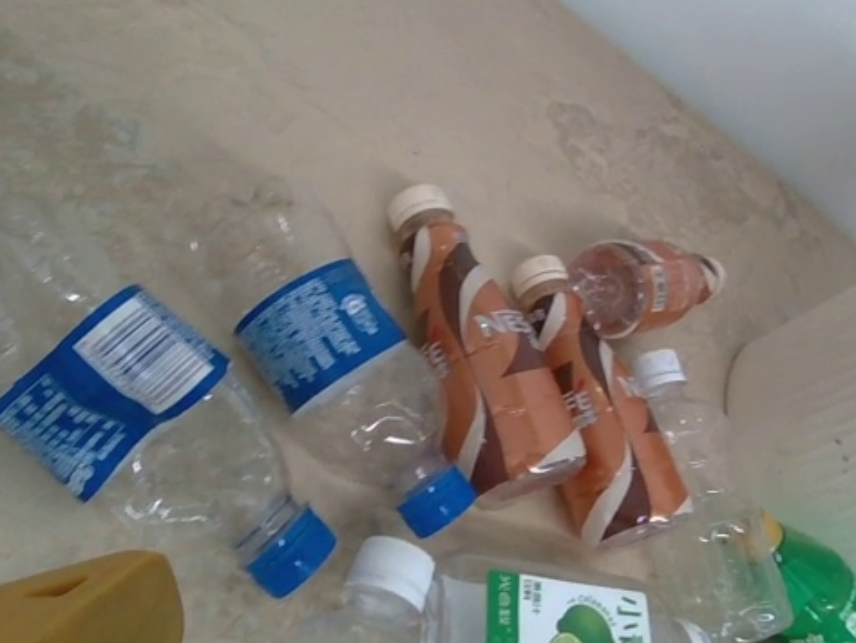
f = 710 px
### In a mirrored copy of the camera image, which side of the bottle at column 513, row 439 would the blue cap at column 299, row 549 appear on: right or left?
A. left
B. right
B

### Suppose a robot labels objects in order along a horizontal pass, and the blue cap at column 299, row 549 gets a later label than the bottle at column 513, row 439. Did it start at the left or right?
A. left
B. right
B

